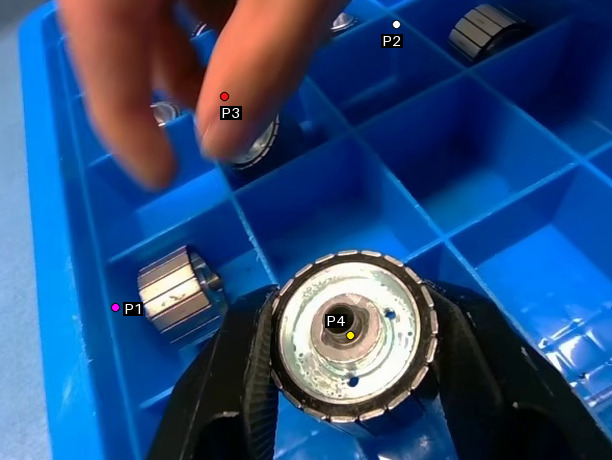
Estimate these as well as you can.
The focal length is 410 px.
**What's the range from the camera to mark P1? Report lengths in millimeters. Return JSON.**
{"result_mm": 127}

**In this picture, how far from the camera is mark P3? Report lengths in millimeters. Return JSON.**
{"result_mm": 90}

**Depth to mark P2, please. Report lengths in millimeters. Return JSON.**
{"result_mm": 183}

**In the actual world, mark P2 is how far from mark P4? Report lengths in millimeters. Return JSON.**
{"result_mm": 153}

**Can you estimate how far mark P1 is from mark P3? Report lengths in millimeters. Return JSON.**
{"result_mm": 77}

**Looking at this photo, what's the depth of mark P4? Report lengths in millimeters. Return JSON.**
{"result_mm": 86}

